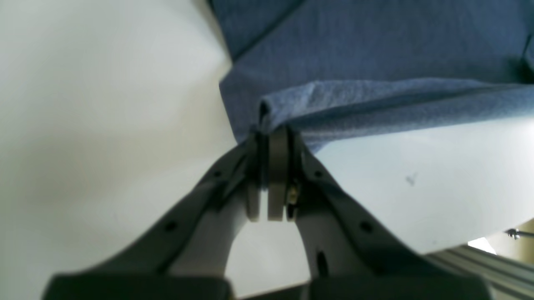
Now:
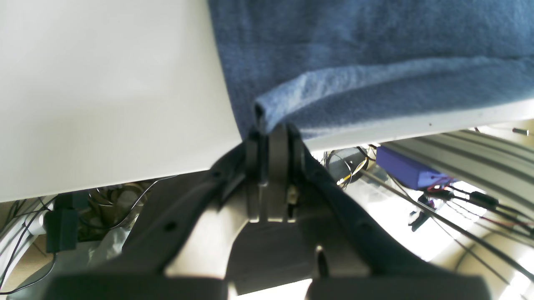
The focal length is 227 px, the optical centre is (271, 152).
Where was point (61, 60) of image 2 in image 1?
[139, 232]
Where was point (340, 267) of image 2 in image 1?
on the gripper
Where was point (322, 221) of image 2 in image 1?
on the gripper
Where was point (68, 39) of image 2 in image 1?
[146, 220]
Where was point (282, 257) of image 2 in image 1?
out of view
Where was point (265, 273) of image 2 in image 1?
out of view
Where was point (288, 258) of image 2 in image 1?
out of view
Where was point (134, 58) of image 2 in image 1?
hidden
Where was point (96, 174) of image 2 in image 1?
out of view
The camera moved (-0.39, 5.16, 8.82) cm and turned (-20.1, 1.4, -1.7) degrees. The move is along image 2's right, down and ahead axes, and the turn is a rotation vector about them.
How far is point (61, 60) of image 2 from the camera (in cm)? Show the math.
Match in image 1: (139, 232)
Lens distortion: small
Without the rotation = (139, 232) rotated by (20.1, -1.4, 1.7) degrees = (138, 146)
Disparity in y = 146 − 60 = 86 px
Pixels from centre = 146 − 152 = -6 px
Depth = (focal length × move down − pixels from centre × move ahead) ÷ disparity = (227 × 5.16 − (-6) × 8.82) ÷ 86 = (1171.32 − (-52.92)) ÷ 86 = 1224.24 ÷ 86 = 14.2 cm
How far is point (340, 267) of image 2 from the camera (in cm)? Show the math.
Match in image 1: it moves with the camera, so can't triangulate
Estimated depth ≈ 6.3 cm
